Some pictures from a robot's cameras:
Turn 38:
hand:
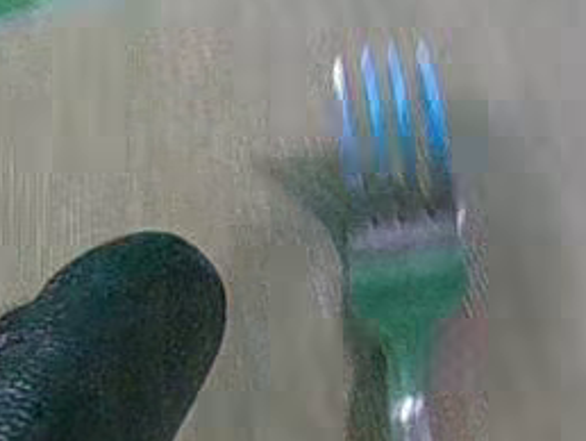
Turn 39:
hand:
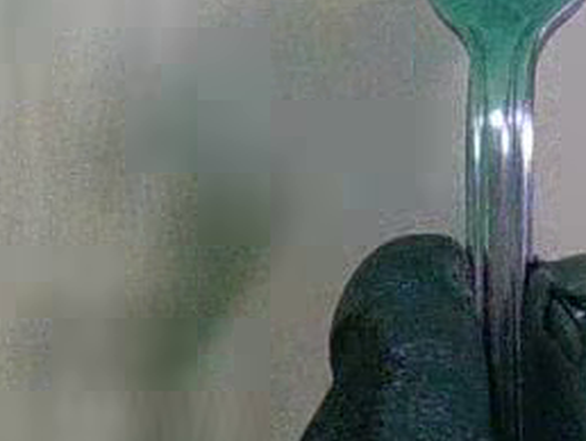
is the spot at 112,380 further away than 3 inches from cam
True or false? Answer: True
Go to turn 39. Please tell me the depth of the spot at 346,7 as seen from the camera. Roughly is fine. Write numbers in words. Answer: Eight inches
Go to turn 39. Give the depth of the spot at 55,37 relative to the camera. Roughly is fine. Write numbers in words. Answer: Eight inches
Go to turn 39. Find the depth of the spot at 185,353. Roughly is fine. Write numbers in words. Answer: Seven inches
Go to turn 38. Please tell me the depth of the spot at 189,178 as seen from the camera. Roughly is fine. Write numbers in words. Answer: Ten inches
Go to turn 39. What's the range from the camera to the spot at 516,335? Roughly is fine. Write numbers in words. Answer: Four inches
